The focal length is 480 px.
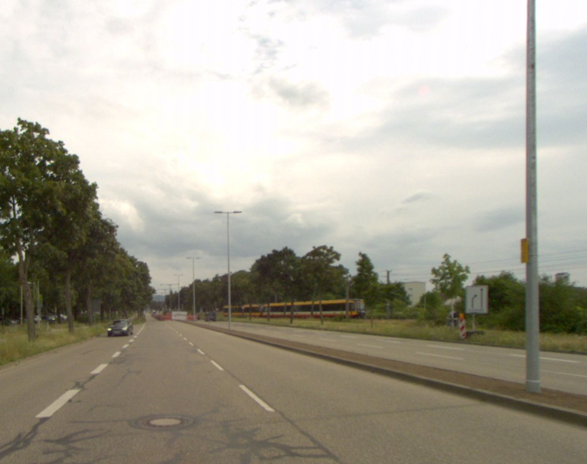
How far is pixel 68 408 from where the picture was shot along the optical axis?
7.83 metres

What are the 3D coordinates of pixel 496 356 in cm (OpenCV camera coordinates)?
(834, 555, 2320)

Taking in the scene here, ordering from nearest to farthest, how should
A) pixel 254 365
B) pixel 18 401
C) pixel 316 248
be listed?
pixel 18 401, pixel 254 365, pixel 316 248

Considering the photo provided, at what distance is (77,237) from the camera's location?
2535cm

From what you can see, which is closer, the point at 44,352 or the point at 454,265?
the point at 44,352

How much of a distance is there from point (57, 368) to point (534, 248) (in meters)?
13.5

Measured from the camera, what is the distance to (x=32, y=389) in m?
9.79

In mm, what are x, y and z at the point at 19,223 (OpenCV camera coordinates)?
(-13542, -753, 21665)

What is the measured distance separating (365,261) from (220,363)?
3044 cm

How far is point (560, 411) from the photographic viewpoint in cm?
834

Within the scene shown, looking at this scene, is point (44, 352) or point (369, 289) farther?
point (369, 289)

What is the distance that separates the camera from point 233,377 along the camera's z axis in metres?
13.1

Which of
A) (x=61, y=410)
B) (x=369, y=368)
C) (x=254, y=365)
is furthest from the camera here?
(x=254, y=365)

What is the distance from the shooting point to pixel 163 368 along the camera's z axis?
14334 millimetres

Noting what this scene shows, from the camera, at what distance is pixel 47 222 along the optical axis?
2668 centimetres

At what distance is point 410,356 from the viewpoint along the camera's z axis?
2116 centimetres

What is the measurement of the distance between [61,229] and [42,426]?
21002mm

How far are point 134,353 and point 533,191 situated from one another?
54.4 feet

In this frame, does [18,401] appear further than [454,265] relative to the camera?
No

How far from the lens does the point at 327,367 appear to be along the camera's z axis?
15.5 meters

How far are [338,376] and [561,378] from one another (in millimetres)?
6012

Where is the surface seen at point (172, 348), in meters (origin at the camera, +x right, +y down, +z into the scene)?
(-6.56, 6.19, 24.87)

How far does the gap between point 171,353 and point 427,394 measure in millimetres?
14649
